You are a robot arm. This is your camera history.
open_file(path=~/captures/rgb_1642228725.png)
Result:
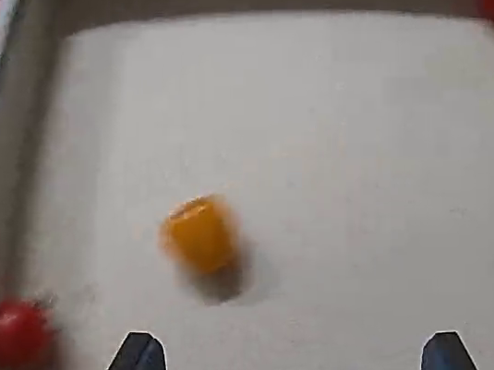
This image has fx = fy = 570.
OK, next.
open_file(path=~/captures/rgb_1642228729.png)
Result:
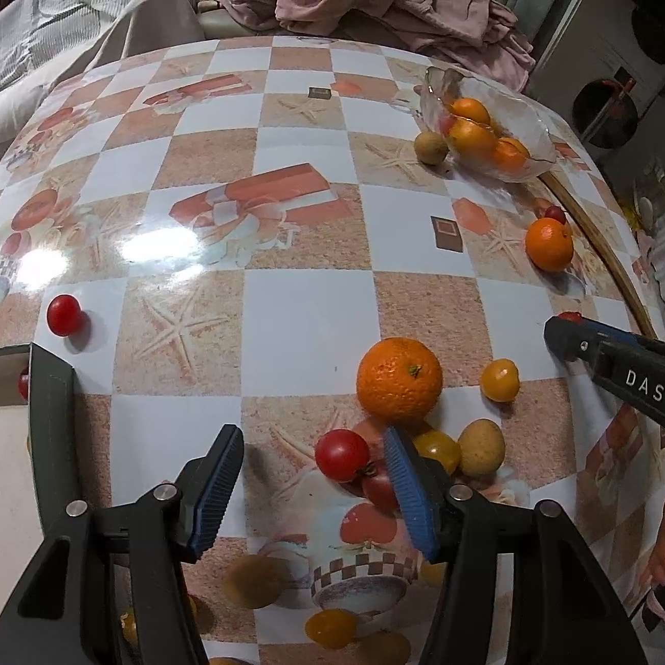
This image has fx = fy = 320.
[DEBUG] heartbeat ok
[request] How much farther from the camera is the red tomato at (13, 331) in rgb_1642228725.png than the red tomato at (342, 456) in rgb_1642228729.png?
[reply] 3.1 cm
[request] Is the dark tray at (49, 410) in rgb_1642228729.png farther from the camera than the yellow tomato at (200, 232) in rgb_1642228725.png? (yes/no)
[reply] no
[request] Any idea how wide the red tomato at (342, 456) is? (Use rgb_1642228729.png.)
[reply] 2.2 cm
